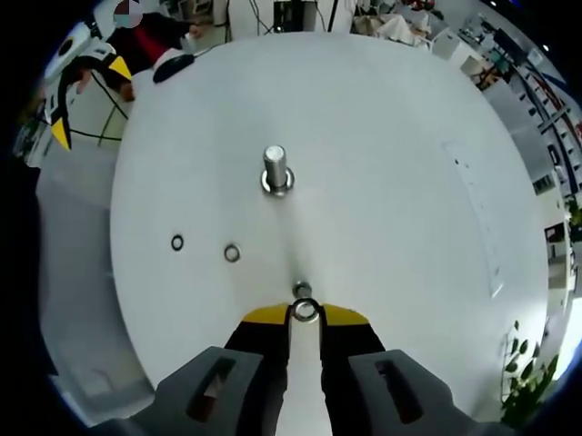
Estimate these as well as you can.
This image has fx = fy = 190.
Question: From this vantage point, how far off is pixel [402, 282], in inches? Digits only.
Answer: 8

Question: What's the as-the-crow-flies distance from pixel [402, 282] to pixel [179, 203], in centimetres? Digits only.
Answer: 28

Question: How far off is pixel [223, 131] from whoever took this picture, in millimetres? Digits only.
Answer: 230

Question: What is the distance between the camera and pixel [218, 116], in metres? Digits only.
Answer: 0.24

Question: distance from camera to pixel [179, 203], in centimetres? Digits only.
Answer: 20

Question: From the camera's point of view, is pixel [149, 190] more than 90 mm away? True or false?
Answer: True.

